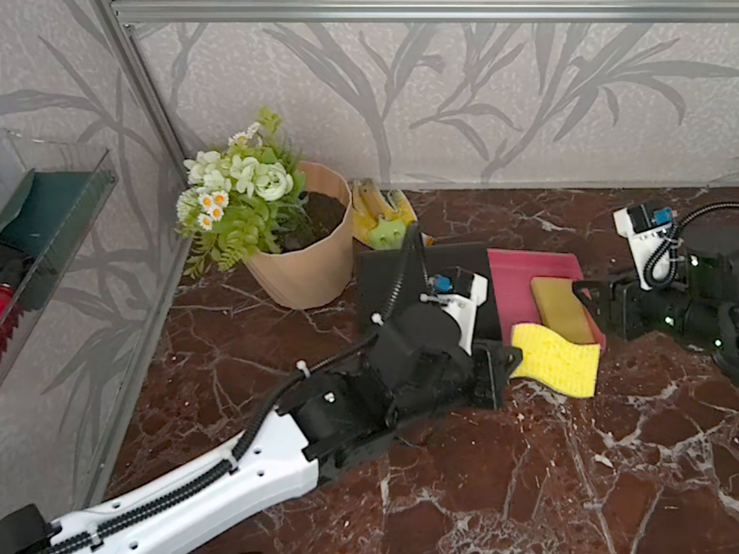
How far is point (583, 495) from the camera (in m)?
0.854
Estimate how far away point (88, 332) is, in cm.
94.0
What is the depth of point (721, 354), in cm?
55.2
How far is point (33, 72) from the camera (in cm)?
82.1
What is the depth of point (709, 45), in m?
1.041
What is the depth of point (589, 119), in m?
1.161
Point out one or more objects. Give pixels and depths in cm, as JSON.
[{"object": "dark green trowel", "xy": [51, 205], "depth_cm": 76.0}, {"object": "green white artificial flowers", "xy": [236, 197], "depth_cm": 81.3}]
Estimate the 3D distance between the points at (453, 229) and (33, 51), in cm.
69.4
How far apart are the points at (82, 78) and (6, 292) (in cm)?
42.6
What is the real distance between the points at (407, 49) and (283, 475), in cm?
75.1
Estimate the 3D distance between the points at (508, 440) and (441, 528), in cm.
15.3
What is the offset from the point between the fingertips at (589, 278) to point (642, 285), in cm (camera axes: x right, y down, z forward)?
3.5, 0.1, -9.9
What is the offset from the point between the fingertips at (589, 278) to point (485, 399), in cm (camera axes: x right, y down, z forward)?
-13.2, 11.6, -12.4
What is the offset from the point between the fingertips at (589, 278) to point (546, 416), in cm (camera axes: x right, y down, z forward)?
-2.9, 21.9, 17.6
